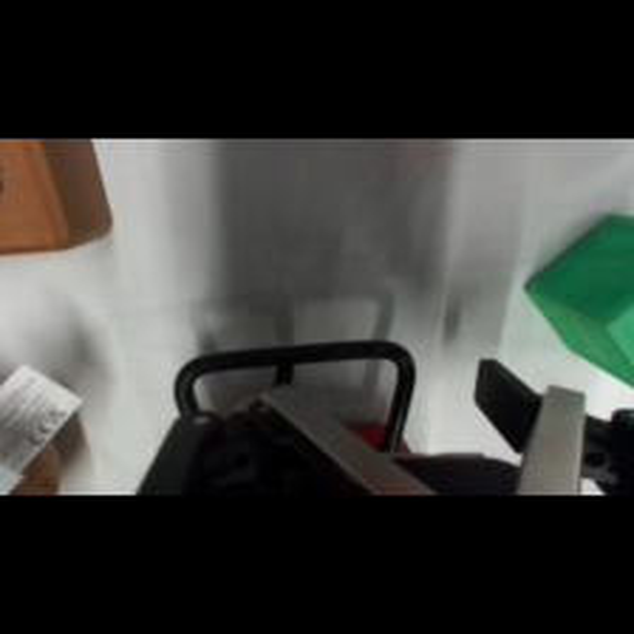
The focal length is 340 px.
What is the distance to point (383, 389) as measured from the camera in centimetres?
20.1

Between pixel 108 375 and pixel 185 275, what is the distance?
0.070m

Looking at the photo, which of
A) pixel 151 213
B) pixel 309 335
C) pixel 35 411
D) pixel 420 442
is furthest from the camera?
pixel 420 442

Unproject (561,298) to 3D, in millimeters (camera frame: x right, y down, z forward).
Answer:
(117, -11, 165)

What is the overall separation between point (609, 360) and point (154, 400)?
0.768 ft

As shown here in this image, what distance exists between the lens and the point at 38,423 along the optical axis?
136mm

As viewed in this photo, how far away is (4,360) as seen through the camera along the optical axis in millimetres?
174

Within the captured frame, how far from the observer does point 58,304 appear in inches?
6.58

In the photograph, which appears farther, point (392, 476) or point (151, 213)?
point (151, 213)

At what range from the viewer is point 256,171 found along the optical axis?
155 mm

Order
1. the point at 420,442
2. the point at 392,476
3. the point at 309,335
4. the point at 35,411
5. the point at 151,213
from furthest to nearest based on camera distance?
the point at 420,442 → the point at 309,335 → the point at 151,213 → the point at 35,411 → the point at 392,476

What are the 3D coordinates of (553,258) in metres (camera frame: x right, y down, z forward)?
(0.126, -0.033, 0.183)

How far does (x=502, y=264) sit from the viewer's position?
18.2 cm

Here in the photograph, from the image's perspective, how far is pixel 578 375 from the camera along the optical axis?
0.210 meters

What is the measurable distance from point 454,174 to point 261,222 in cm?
9.5

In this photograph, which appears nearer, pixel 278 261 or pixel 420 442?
pixel 278 261

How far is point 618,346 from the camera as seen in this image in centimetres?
14.4

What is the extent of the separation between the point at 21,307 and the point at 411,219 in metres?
0.195

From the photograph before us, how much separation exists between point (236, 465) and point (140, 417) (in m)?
0.118

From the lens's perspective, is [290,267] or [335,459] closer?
[335,459]

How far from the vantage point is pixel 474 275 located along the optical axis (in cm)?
18.2

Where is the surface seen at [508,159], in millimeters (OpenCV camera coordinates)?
(91, -77, 164)

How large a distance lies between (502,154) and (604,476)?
5.52 inches
